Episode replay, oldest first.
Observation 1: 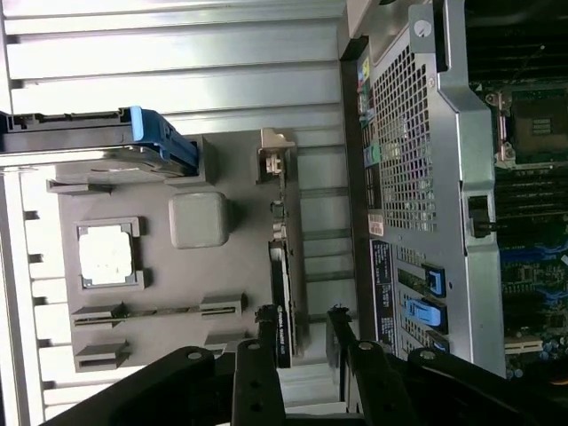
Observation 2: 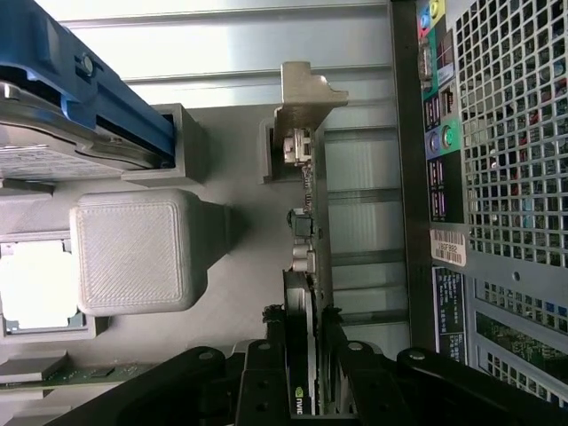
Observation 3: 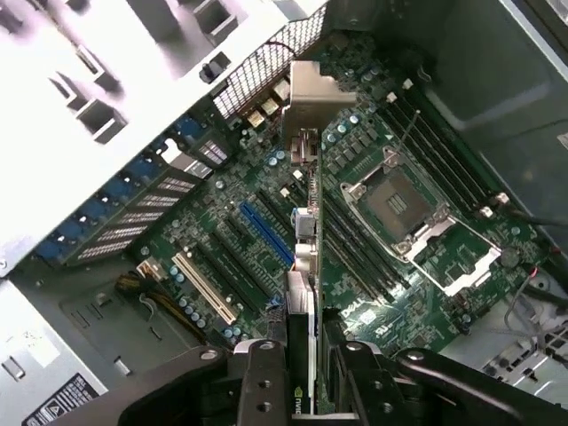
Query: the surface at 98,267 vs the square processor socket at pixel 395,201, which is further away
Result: the square processor socket at pixel 395,201
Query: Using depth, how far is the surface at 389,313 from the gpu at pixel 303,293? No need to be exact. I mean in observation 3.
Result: 233 mm
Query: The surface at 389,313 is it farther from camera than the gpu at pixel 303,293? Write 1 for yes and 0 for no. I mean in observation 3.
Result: 1
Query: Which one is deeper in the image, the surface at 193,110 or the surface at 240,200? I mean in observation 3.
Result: the surface at 240,200
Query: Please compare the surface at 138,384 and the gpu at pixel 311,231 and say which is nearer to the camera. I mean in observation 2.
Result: the surface at 138,384
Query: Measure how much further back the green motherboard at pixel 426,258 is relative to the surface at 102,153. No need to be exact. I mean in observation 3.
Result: 149 mm
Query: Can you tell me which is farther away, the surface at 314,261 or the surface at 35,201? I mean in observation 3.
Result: the surface at 35,201
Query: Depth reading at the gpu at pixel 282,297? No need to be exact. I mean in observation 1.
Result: 248 mm
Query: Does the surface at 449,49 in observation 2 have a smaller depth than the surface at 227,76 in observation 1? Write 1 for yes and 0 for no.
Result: 1
